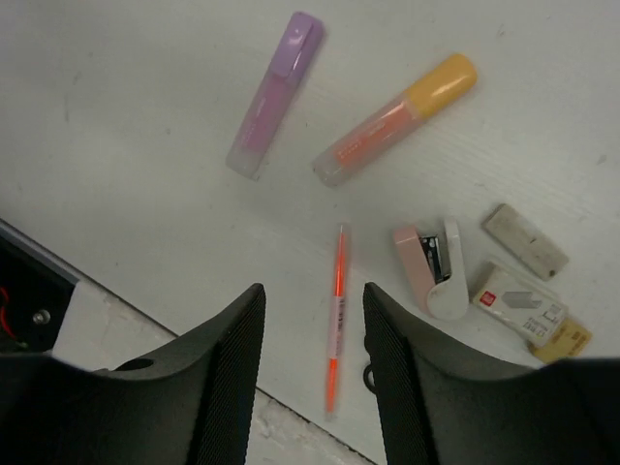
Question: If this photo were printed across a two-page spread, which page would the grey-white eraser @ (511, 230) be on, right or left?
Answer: right

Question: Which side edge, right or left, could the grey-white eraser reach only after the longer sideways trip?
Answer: left

